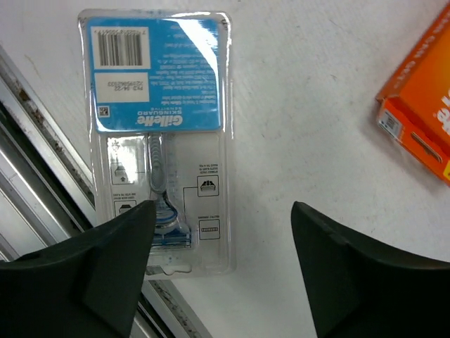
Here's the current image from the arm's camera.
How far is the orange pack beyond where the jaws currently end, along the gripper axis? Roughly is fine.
Measured along the approach axis, the fingertips are short of the orange pack by 0.08 meters.
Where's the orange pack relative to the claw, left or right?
To reach the orange pack, the hand has to go right.
